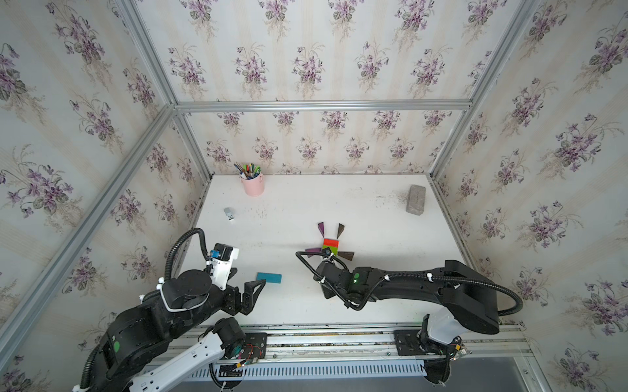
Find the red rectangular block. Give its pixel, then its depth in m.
(327, 242), 0.961 m
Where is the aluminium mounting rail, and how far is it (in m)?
(293, 342), 0.757 m
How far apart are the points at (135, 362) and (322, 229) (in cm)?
71.1
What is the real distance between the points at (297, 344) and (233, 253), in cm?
43.5
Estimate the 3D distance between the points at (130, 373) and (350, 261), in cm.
68.9
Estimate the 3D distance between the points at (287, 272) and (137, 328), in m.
0.56
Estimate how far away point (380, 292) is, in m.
0.55
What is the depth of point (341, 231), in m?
1.00
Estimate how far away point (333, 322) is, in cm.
79.1
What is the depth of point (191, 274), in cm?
42.3
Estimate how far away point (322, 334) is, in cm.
77.5
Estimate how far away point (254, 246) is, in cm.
96.5
